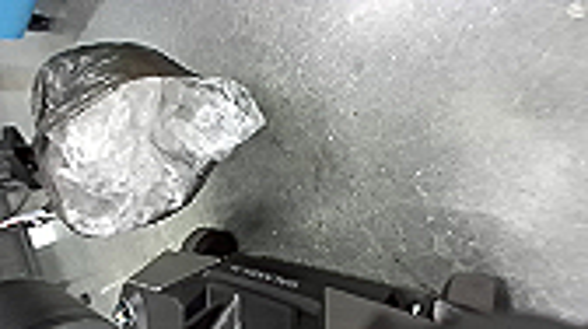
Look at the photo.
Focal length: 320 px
how wide the trash bag at (x=141, y=120) is? Tell me briefly. Something like 29.4 cm.
